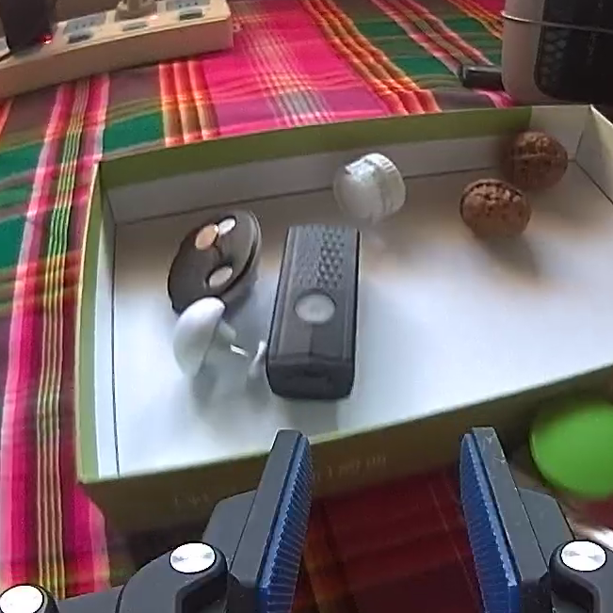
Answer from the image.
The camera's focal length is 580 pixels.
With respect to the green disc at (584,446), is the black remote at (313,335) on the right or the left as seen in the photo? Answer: Left
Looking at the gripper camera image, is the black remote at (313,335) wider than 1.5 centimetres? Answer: Yes
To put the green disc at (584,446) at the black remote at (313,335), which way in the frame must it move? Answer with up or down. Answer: Up
